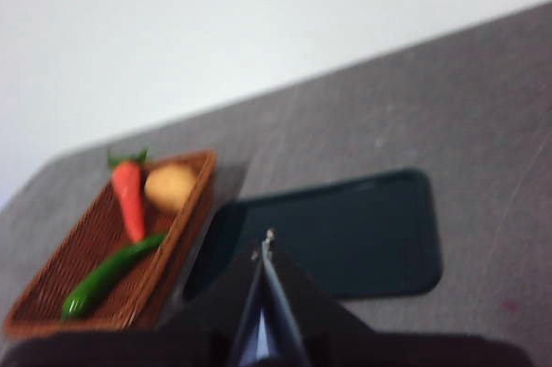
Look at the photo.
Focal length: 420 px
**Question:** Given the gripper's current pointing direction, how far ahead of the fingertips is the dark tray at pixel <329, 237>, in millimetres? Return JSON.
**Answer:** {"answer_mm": 280}

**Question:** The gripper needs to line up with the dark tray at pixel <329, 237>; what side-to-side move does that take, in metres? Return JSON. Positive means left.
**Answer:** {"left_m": -0.070}

